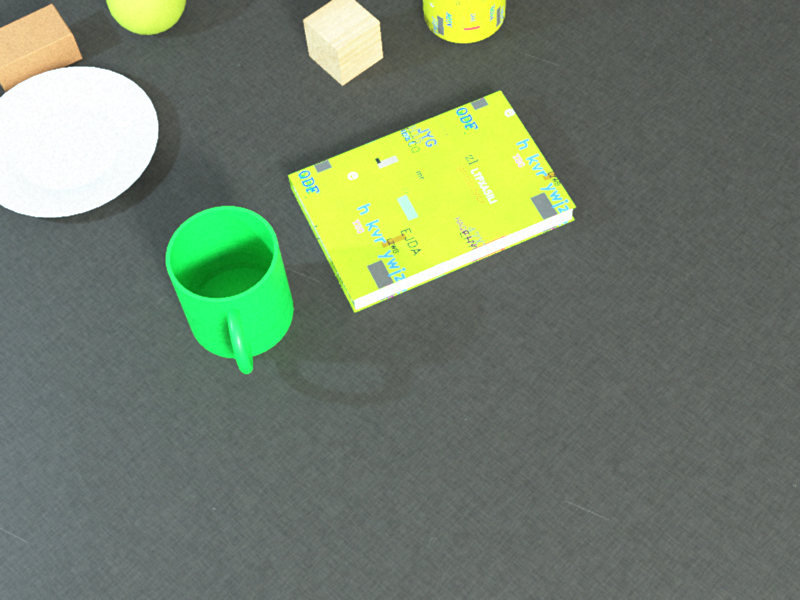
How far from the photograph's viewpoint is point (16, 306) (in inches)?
42.95

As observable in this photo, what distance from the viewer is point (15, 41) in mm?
1194

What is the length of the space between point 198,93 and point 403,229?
258mm

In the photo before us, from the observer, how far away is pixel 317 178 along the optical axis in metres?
1.116

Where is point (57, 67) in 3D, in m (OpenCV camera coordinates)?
(-0.324, -0.220, 1.217)

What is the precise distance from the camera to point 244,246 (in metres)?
1.062

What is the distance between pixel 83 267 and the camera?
1107mm

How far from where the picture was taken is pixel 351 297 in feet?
3.458

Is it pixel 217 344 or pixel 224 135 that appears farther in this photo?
pixel 224 135

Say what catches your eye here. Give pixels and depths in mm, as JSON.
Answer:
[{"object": "cube", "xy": [343, 39], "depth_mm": 1155}, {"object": "book", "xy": [430, 200], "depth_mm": 1098}]

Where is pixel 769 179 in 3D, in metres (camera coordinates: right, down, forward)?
(0.320, -0.104, 1.113)

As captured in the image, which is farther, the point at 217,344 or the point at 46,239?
the point at 46,239

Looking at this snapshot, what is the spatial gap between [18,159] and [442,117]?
0.386 m

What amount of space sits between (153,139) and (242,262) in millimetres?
159

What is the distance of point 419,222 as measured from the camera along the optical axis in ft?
3.567

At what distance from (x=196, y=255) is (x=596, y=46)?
16.91 inches

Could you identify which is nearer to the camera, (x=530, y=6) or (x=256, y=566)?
(x=256, y=566)

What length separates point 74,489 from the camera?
1.004 meters
